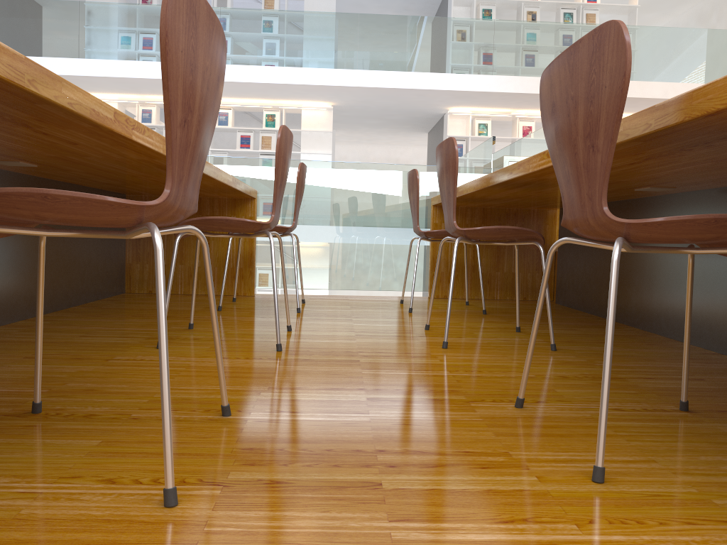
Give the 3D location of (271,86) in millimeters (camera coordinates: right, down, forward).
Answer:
(-1228, -2488, 8406)

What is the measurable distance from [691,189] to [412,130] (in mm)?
9598

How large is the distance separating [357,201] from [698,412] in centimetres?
264

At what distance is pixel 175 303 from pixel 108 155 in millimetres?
1514

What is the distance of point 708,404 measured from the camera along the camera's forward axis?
55.7 inches

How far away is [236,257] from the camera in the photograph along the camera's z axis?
3579 millimetres

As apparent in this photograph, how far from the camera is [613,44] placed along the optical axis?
94cm

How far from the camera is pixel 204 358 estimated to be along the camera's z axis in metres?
1.77

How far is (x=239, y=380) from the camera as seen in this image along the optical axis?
152 cm

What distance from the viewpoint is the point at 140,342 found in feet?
6.57

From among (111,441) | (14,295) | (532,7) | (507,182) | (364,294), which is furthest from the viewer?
(364,294)

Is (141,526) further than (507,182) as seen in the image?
No

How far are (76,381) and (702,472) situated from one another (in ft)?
4.24

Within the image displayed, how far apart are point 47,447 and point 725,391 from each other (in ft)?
4.93

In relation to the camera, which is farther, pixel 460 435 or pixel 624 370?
pixel 624 370

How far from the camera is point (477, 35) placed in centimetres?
842

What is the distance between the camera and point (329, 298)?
142 inches

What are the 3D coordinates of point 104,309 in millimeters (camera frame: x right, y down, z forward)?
(-1152, 165, 2794)

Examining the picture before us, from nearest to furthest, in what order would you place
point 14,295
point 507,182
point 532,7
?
point 507,182 < point 14,295 < point 532,7

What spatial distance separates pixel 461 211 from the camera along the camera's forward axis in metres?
3.78

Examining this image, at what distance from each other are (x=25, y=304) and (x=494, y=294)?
251 cm

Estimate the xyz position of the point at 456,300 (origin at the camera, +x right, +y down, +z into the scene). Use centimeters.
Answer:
(54, 16, 370)

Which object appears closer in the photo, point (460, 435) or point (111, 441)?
point (111, 441)
